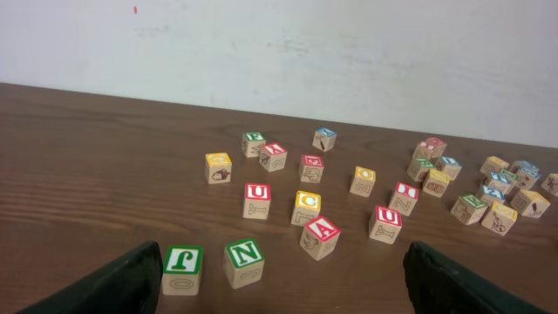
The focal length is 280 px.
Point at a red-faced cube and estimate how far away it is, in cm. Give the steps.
Pixel: (256, 191)
Edge pixels: (255, 218), (258, 184)
Apparent size = sqrt((258 - 255)^2 + (218 - 184)^2) = 34 px
True size: about 4.2 cm
Distance = focal length * true size / apparent size = 280 * 4.2 / 34 = 34.6 cm
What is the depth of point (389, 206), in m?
0.40
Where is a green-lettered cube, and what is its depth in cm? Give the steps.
Pixel: (245, 258)
Edge pixels: (237, 242), (250, 282)
Apparent size = sqrt((250 - 237)^2 + (282 - 242)^2) = 42 px
True size: about 4.0 cm
Distance = focal length * true size / apparent size = 280 * 4.0 / 42 = 26.7 cm
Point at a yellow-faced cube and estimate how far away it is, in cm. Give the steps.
Pixel: (218, 160)
Edge pixels: (218, 153), (218, 182)
Apparent size = 182 - 153 = 29 px
True size: about 4.1 cm
Distance = focal length * true size / apparent size = 280 * 4.1 / 29 = 39.6 cm
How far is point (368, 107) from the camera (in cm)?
64.4
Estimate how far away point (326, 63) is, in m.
0.58
